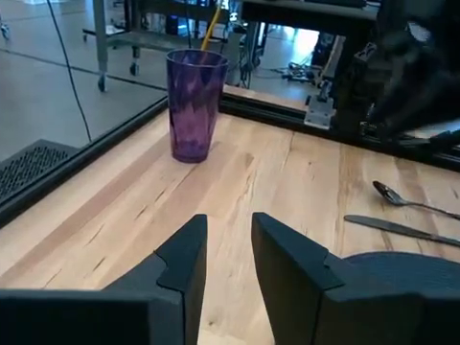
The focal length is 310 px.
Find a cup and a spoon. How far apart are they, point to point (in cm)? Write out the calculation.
Cup: at (195, 105), depth ≈ 44.1 cm
Spoon: at (388, 195), depth ≈ 45.9 cm
Gap across the image ≈ 31.4 cm
Depth gap = 45.9 - 44.1 = 1.8 cm
Straight-line distance = sqrt(gap across the image^2 + depth gap^2) = sqrt(31.4^2 + 1.8^2) = 31.5 cm
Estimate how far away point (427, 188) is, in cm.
50.8
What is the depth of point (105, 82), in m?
2.99
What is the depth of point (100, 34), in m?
2.82
